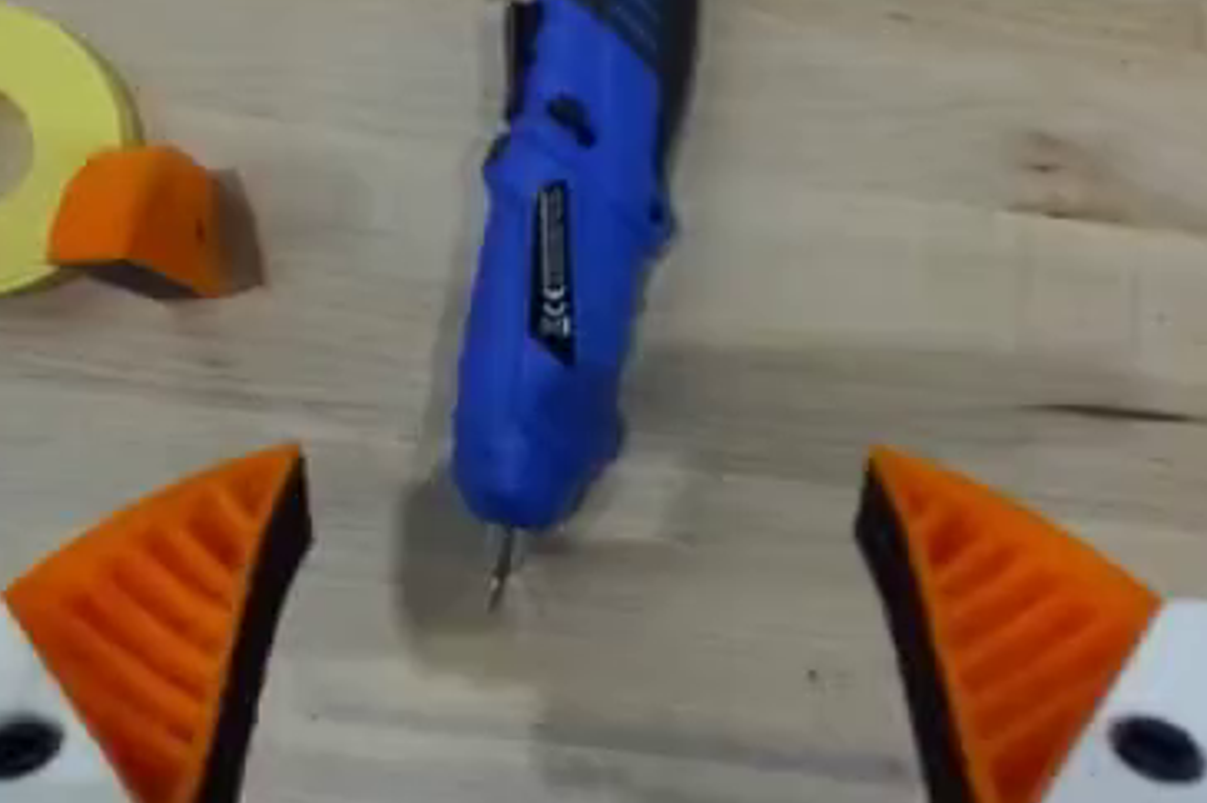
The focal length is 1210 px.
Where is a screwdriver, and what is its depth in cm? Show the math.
Location: (608, 21)
Endpoints: (489, 207), (670, 230)
Size in pixels = √((670 - 489)² + (230 - 207)²) = 182 px
Physical size ≈ 5.3 cm
Distance = focal length × physical size / size in pixels = 1210 × 5.3 / 182 = 35.2 cm
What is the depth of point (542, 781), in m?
0.374
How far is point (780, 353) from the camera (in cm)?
37.8
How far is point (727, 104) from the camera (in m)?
0.380
